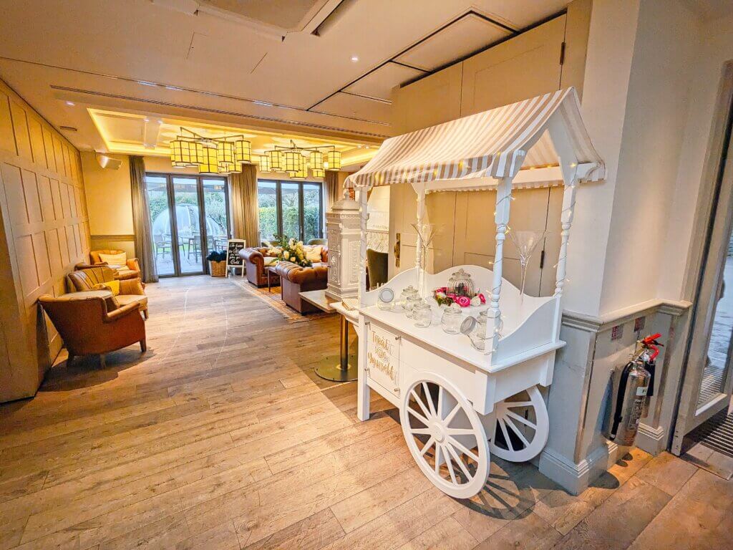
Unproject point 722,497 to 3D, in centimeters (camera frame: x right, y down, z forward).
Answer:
(209, 130, 200)

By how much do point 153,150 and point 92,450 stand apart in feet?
22.4

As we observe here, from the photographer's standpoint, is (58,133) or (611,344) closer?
(611,344)

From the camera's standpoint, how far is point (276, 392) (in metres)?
3.08

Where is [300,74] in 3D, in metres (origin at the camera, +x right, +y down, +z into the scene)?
(-0.56, -1.69, 2.87)

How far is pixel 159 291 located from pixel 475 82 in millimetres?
6853

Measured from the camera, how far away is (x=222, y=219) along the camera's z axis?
8891mm

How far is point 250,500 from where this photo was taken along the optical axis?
1.93m

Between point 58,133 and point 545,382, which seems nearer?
point 545,382

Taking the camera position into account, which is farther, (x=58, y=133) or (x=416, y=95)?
(x=58, y=133)

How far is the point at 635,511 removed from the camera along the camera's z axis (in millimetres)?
1878

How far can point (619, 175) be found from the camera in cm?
176

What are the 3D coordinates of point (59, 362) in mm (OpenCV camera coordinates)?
(-3287, 930, 3645)

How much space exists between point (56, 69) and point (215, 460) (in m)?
3.24

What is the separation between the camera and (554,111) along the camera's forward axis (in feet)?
4.98

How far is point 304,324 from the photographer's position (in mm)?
4910

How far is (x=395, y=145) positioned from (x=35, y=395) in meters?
3.72

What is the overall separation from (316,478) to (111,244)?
7.63 meters

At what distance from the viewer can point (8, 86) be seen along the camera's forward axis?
304cm

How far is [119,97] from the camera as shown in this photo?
3379 mm

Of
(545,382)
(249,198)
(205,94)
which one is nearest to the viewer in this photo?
(545,382)

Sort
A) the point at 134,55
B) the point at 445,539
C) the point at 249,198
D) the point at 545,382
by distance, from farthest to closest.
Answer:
the point at 249,198, the point at 134,55, the point at 545,382, the point at 445,539

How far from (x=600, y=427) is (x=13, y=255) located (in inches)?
180
